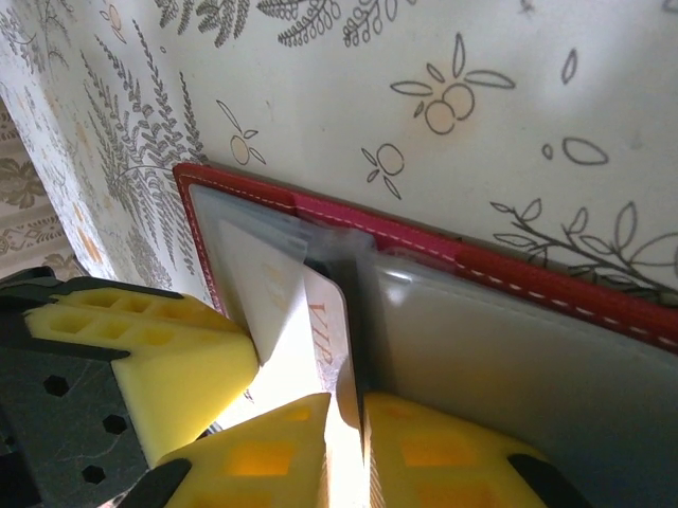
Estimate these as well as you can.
Which sits further from the lens, the spot at (637, 308) or the spot at (88, 257)?
[A] the spot at (637, 308)
[B] the spot at (88, 257)
=> B
how far is the spot at (203, 24) from the spot at (293, 357) in real life
[A] 4.5 cm
[B] 16.0 cm
[C] 2.4 cm
[D] 8.5 cm
=> D
From where this photo was taken, how far away is the spot at (203, 24)?
[A] 9.7 cm
[B] 15.7 cm
[C] 6.0 cm
=> A
Tell which is farther away: the spot at (460, 412) or the spot at (119, 145).
[A] the spot at (119, 145)
[B] the spot at (460, 412)
=> A
Can you tell how far the spot at (573, 388) is from the camera?
[A] 5.7 cm
[B] 11.7 cm
=> A
Find the distance between the spot at (293, 357) and the camera.
[A] 11.0 cm
[B] 3.0 cm
[C] 5.8 cm
=> A
